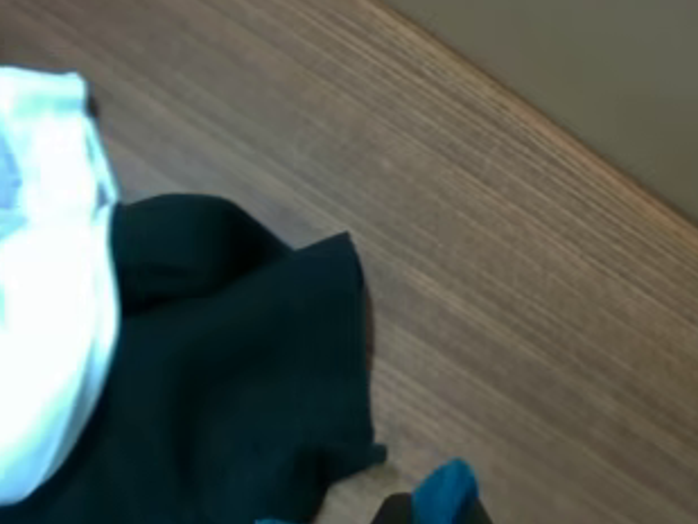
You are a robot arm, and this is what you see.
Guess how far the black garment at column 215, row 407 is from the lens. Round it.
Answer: Estimated at 22 cm.
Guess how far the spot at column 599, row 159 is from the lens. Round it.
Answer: Estimated at 30 cm.
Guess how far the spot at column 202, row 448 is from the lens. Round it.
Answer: Estimated at 22 cm.
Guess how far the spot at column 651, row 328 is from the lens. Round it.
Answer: Estimated at 27 cm.
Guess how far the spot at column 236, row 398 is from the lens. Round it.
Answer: Estimated at 22 cm.
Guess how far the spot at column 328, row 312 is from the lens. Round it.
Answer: Estimated at 23 cm.
